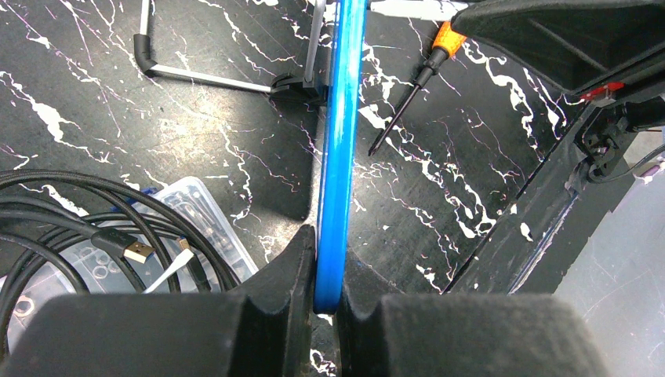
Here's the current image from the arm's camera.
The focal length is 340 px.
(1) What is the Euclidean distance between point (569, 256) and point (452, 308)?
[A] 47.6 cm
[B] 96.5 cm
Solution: [A] 47.6 cm
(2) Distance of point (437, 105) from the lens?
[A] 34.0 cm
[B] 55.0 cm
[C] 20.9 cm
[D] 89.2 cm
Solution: [A] 34.0 cm
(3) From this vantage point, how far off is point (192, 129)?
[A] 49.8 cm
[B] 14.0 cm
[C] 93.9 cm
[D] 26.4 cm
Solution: [D] 26.4 cm
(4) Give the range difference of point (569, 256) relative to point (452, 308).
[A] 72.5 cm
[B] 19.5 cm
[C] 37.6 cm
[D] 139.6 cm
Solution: [C] 37.6 cm
